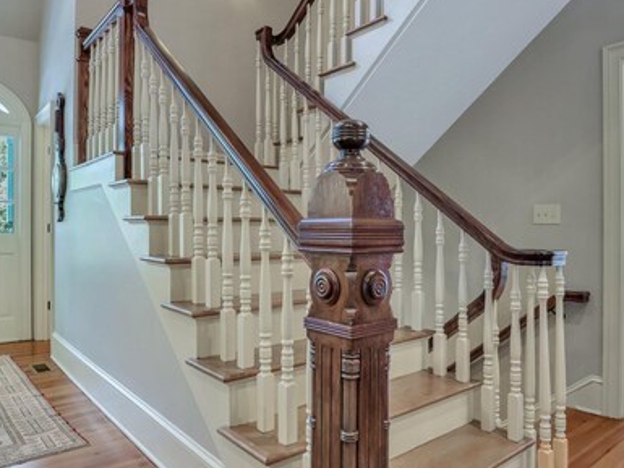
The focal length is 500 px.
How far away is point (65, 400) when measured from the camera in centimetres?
296

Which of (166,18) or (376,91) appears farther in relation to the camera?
(166,18)

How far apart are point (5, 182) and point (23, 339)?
1388 mm

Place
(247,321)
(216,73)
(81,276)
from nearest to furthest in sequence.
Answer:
(247,321), (81,276), (216,73)

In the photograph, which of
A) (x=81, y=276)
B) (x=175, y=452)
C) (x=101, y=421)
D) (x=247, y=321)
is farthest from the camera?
(x=81, y=276)

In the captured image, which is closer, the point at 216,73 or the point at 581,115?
the point at 581,115

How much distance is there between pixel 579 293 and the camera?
9.14 feet

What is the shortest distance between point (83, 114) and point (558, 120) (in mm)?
2990

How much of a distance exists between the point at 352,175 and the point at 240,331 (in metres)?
0.97

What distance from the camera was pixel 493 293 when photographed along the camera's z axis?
212 centimetres

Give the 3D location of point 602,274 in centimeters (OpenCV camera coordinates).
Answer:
(160, 22, 273)

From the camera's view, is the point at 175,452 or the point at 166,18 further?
the point at 166,18

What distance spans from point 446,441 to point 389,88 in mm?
1832

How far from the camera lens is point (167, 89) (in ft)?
7.97

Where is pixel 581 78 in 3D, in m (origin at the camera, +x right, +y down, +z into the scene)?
(1.54, -0.89, 2.81)

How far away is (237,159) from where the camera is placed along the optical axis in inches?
66.2

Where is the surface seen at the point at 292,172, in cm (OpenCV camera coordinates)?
(-11, -37, 295)

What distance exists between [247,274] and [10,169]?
3.66 metres

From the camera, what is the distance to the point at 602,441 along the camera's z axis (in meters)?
2.43

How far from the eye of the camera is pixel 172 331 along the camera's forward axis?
2025mm

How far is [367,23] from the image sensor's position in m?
2.63

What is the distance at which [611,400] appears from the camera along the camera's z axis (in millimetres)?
2715

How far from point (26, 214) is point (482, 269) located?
3.82m
